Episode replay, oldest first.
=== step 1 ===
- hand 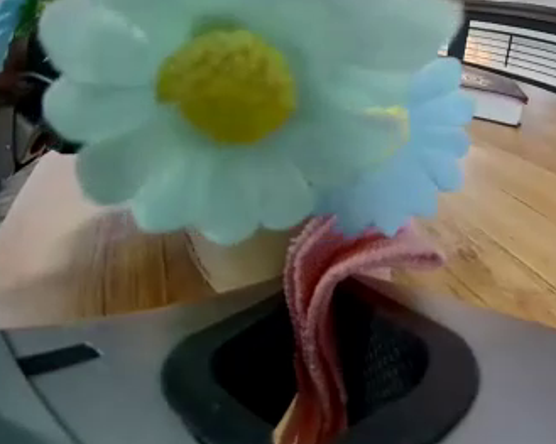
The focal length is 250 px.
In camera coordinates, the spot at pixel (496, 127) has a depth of 25.2 centimetres.
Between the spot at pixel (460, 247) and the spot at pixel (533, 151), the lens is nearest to the spot at pixel (460, 247).
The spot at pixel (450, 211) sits 17.1 centimetres from the camera.
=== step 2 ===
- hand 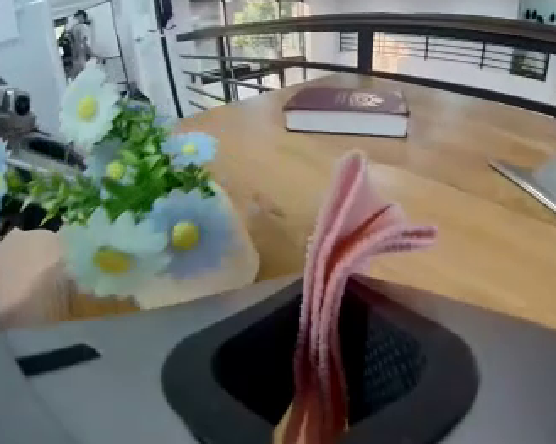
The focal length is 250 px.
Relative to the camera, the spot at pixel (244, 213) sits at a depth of 29.1 centimetres.
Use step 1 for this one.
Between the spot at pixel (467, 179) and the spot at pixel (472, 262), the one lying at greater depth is the spot at pixel (467, 179).
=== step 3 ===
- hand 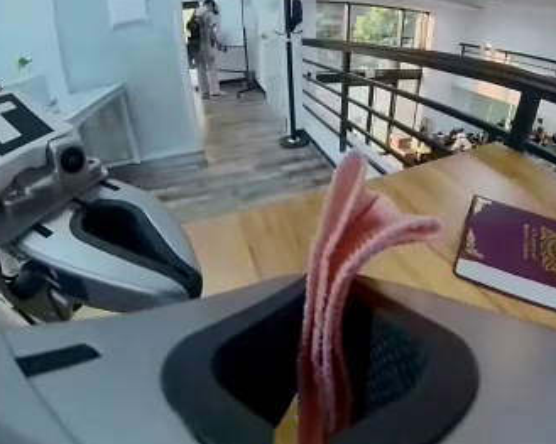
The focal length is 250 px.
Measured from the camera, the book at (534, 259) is 24.1 centimetres away.
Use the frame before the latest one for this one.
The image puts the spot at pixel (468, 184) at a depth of 26.7 centimetres.
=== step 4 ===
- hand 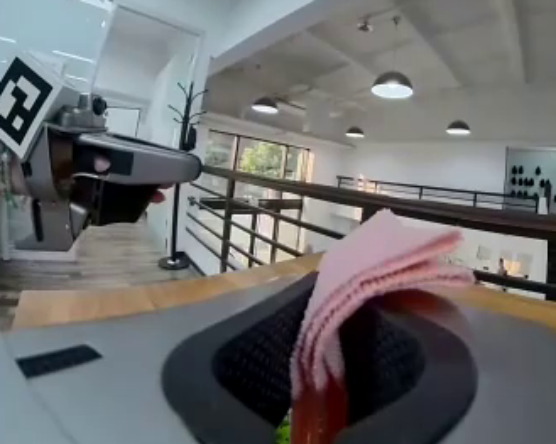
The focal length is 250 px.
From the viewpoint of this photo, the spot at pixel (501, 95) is 364.9 centimetres away.
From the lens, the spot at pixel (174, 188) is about 240.8 centimetres away.
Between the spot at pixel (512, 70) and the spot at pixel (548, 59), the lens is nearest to the spot at pixel (548, 59).
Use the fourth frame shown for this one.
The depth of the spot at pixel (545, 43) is 193.5 centimetres.
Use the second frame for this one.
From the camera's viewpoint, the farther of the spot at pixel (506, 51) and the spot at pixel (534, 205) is the spot at pixel (506, 51).
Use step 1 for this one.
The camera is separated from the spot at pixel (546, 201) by 15.3 centimetres.
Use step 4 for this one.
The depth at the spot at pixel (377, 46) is 347.4 centimetres.
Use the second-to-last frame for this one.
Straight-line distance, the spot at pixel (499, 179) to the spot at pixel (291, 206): 46.2 centimetres.
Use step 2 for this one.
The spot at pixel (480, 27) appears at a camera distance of 42.4 centimetres.
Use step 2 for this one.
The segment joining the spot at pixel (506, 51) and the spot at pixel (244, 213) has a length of 616.0 centimetres.
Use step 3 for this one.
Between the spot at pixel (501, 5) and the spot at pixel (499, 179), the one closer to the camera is the spot at pixel (499, 179).
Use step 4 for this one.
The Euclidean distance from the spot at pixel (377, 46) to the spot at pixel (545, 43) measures 289.6 centimetres.
